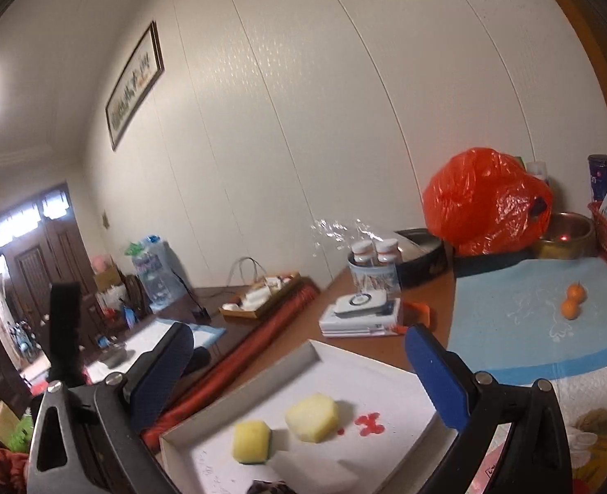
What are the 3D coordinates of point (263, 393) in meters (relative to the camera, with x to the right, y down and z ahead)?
(-0.063, 0.234, 0.353)

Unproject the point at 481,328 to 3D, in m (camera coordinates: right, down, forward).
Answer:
(0.286, 0.130, 0.317)

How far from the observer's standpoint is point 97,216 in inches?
101.78

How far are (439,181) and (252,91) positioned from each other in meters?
0.748

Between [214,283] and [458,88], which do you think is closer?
[458,88]

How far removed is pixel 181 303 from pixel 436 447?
1.346m

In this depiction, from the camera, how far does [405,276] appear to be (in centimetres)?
51.7

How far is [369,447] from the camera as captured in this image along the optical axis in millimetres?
213

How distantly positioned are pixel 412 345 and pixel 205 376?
24.98 inches

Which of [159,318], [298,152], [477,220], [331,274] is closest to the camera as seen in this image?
[477,220]

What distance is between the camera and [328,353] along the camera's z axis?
38.5cm

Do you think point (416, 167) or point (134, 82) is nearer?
point (416, 167)

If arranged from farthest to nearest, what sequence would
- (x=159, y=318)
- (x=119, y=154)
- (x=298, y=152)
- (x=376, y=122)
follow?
1. (x=119, y=154)
2. (x=159, y=318)
3. (x=298, y=152)
4. (x=376, y=122)

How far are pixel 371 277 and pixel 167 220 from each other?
1401mm

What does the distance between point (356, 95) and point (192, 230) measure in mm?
1115

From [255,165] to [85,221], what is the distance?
331.5cm

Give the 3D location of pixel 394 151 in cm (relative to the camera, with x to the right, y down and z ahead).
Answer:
(26.8, -28.3, 68.0)

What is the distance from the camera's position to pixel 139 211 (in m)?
1.692

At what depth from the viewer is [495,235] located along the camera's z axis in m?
0.403

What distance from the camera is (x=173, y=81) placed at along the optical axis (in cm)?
101.8

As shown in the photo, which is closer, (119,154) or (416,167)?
(416,167)

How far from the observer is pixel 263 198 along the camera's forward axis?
0.996 metres

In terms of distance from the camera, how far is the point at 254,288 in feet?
3.318
